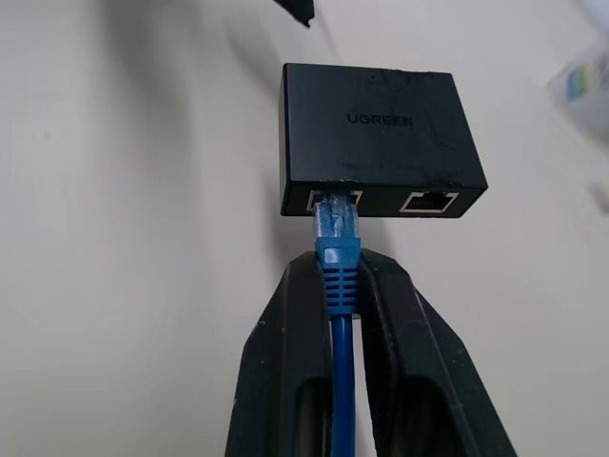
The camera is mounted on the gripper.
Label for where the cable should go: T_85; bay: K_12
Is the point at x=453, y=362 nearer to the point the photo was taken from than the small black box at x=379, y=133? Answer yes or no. yes
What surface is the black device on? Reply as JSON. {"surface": "plain, pale, whitish surface"}
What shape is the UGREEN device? It is a flat rectangular box.
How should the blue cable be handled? Grip the plug, don't yank the cord.
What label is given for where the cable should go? T_85
